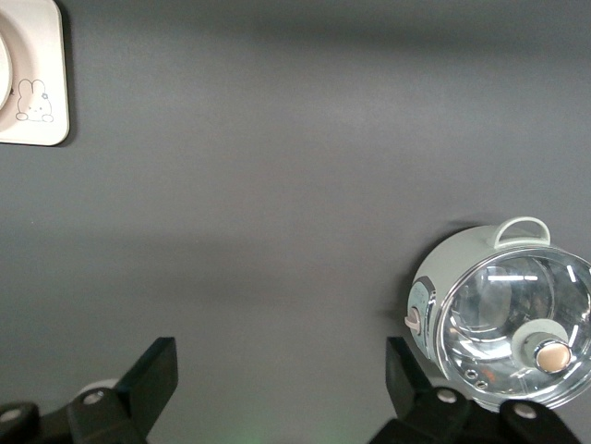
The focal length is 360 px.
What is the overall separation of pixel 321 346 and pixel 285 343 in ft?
0.208

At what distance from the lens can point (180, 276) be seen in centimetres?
60.8

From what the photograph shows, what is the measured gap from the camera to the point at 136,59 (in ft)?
1.764

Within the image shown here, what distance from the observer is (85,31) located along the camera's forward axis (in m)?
0.532

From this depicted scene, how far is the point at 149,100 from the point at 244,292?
1.126 ft

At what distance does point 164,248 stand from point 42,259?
0.217m

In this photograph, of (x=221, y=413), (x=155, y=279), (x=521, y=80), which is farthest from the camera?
(x=221, y=413)

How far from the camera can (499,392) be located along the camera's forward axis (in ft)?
1.543

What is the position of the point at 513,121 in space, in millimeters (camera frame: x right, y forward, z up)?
(329, 539, 155)

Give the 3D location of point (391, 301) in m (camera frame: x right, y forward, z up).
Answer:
(0.160, 0.606, -0.132)

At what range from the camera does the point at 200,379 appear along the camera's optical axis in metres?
0.648

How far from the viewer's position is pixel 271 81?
0.538 m

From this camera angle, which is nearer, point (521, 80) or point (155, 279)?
point (521, 80)

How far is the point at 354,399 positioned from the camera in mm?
647

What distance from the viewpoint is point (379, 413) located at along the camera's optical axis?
25.65 inches

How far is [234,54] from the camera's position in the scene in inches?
20.92

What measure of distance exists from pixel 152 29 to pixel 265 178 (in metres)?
0.277

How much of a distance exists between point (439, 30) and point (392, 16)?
0.231 feet

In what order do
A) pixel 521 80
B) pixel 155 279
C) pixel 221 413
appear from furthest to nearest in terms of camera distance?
pixel 221 413
pixel 155 279
pixel 521 80

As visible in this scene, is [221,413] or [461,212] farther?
[221,413]

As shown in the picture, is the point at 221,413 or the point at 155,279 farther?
the point at 221,413

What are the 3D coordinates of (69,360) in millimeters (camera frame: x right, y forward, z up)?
(-417, 647, -250)

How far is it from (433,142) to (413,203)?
0.323 ft
